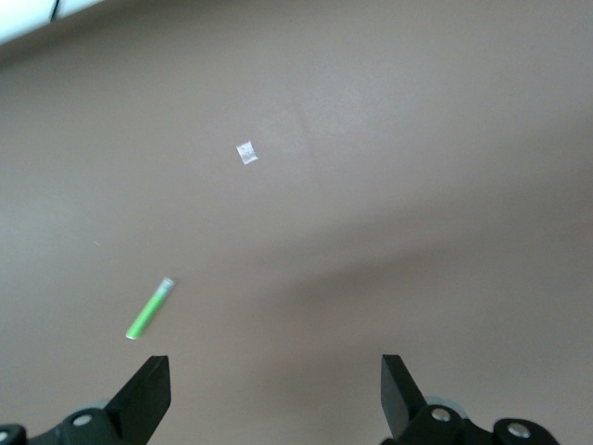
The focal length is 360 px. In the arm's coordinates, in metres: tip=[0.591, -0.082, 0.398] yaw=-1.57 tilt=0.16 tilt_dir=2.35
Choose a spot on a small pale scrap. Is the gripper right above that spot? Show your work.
Small pale scrap: at (246, 153)
Where the gripper would land: (321, 215)
Gap right in the image ~ -0.115 m
Gap up in the image ~ 0.096 m
Image right, in the arm's axes = (cos(yaw), sin(yaw)) = (cos(-1.57), sin(-1.57)) = (0.001, -1.000)
Image up, in the arm's axes = (-sin(yaw), cos(yaw)) = (1.000, 0.001)
Move = gap right * image right + gap up * image up = -0.115 * (0.001, -1.000) + 0.096 * (1.000, 0.001) = (0.096, 0.115) m
Goal = tip + move = (0.591, -0.082) + (0.096, 0.115) = (0.687, 0.033) m
Length of the move = sqrt(0.096**2 + 0.115**2) = 0.150 m
Lined up (within 0.02 m)? 0.150 >= 0.02, so no
